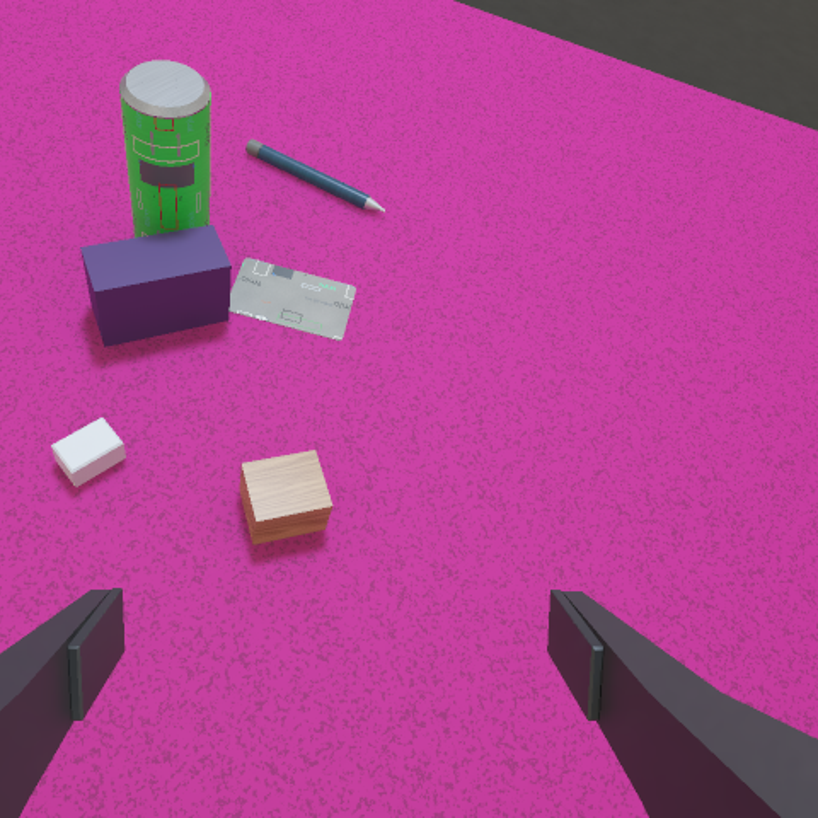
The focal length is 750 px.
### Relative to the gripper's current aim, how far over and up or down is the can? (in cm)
10.1 cm to the left, then 16.3 cm up

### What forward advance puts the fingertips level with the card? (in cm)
38.6 cm

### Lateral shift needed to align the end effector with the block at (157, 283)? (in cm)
11.2 cm to the left

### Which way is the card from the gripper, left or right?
Left

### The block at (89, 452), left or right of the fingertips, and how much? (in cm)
14.3 cm to the left

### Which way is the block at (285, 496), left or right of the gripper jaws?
Left

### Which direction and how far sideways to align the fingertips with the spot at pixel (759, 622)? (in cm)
25.9 cm to the right

